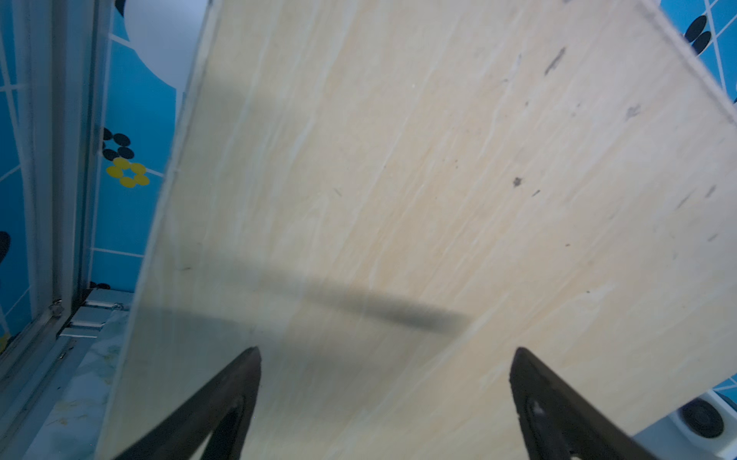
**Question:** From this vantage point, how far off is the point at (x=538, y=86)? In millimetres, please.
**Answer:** 77 millimeters.

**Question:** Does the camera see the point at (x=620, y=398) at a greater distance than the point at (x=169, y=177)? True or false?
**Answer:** True.

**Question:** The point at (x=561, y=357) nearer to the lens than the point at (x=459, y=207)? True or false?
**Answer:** False.

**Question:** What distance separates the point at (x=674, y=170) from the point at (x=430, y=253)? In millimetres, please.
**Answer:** 97 millimeters.

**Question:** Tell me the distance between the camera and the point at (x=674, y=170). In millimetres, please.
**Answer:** 98 millimeters.

